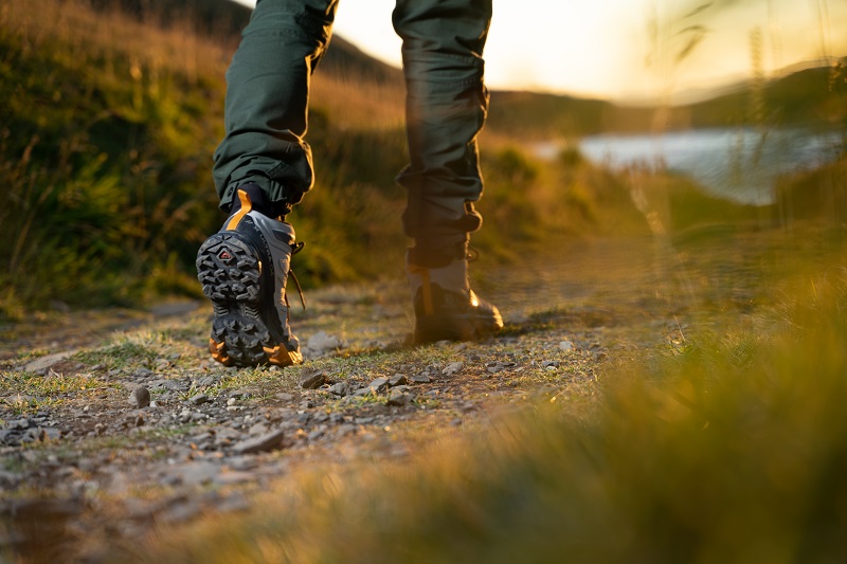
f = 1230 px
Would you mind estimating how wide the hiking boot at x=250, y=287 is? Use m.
About 0.113 m across.

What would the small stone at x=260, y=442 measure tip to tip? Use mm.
Around 55 mm, longest side.

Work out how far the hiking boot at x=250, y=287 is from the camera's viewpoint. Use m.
Somewhere near 1.699 m.

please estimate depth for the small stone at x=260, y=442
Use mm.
1358 mm from the camera.

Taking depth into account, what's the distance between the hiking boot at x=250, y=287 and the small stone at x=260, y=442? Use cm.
About 38.6 cm.

